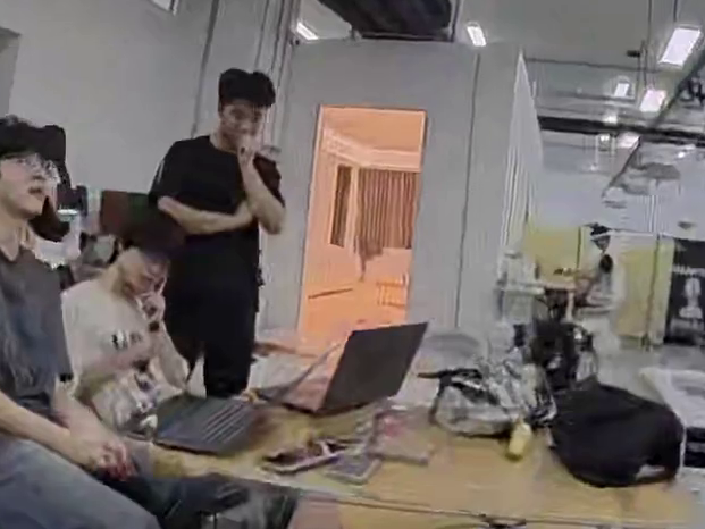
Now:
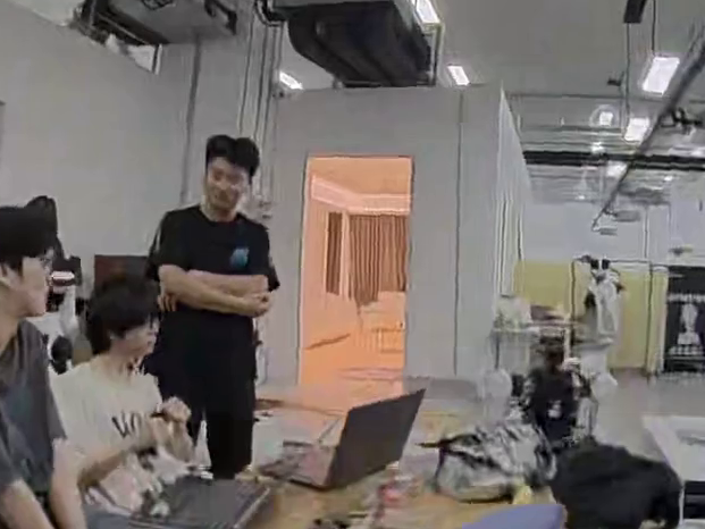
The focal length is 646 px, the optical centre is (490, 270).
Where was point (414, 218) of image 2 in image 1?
[424, 175]
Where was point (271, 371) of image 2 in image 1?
[273, 316]
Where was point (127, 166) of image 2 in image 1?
[139, 104]
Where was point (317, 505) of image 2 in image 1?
[310, 428]
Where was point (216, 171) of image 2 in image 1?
[228, 112]
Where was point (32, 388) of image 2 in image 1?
[32, 300]
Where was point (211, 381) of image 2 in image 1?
[212, 318]
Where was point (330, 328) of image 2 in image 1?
[333, 280]
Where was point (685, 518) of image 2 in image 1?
[684, 466]
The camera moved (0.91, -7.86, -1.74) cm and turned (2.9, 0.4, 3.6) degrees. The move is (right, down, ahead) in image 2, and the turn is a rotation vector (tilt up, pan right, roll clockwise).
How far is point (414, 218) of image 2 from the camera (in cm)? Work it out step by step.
In image 1: (424, 175)
Lens distortion: small
Without the rotation = (424, 175) rotated by (-2.9, -0.4, -3.6) degrees = (415, 213)
Parallax in y = 213 - 218 = -5 px, too small to triangulate
Estimated depth ≈ 622.5 cm
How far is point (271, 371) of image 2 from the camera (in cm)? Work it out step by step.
In image 1: (273, 316)
Lens distortion: too large to triangulate
Estimated depth ≈ 606.6 cm
